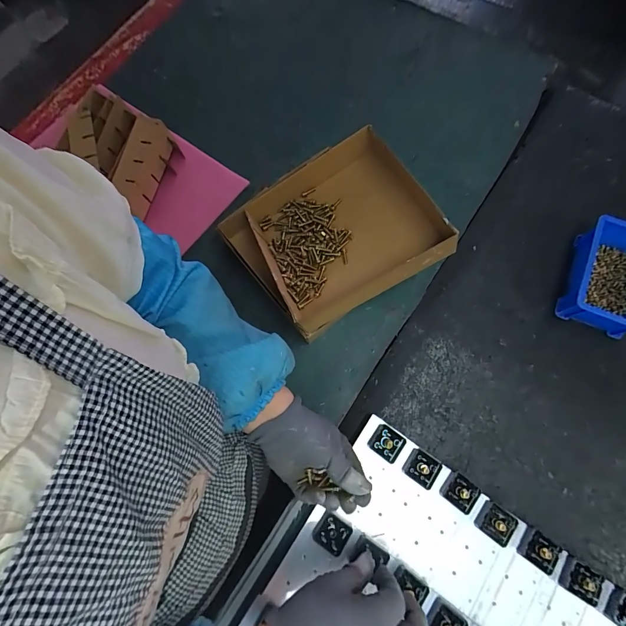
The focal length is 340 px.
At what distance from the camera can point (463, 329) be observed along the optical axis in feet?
1.62

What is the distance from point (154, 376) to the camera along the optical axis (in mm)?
208

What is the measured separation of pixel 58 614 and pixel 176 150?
0.62m

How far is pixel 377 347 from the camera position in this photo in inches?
19.35

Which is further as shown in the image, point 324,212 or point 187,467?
point 324,212

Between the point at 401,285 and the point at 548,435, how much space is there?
280 millimetres

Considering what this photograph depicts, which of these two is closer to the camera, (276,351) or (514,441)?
(276,351)

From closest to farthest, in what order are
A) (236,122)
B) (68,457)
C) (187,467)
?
(68,457) → (187,467) → (236,122)

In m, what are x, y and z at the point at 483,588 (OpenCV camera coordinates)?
(0.193, 0.314, 0.384)

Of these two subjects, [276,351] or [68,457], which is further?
[276,351]

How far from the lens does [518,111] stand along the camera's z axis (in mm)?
606

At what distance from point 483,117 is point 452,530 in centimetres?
62.2

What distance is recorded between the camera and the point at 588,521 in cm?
41.8

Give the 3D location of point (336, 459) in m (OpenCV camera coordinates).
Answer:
(0.025, 0.151, 0.348)

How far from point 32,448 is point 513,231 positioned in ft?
1.98

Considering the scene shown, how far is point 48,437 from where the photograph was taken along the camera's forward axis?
165mm

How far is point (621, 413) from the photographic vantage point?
45.7cm

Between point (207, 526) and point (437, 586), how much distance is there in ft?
0.90

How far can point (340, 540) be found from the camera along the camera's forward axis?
390 millimetres

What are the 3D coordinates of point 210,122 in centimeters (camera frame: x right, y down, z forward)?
(-19.7, -36.7, 65.1)

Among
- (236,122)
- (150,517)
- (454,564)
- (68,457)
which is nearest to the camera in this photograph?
(68,457)

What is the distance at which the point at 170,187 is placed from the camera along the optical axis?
1.920ft

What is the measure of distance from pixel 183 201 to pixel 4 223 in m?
0.46
